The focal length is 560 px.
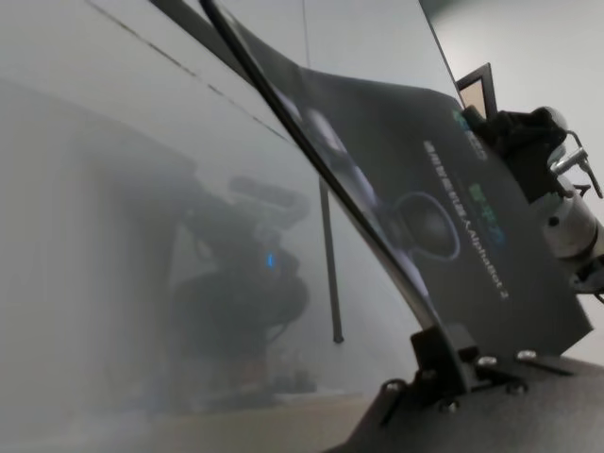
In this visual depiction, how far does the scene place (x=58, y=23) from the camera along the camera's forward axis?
0.845 feet

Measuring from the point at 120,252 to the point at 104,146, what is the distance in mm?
51

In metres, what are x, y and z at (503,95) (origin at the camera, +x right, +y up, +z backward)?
(0.803, 0.586, -2.360)

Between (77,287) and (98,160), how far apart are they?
0.062 m

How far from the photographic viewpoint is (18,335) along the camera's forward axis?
0.684 feet

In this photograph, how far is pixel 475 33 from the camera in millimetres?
2508

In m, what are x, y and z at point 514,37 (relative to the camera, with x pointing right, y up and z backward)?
(0.844, 0.822, -2.348)

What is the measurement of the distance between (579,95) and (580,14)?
1.032 feet

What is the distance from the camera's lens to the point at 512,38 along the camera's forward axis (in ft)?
7.715

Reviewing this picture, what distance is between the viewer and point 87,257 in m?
0.245

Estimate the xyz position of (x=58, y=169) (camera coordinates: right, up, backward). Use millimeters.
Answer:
(-106, 29, -241)

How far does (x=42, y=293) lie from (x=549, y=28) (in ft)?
7.888

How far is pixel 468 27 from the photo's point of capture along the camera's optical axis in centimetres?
254.0

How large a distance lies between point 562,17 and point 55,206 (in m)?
2.378

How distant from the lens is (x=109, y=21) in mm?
290

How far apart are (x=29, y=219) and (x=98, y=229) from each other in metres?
0.034

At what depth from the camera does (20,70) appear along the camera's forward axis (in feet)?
0.767

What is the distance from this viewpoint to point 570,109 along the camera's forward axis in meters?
2.112
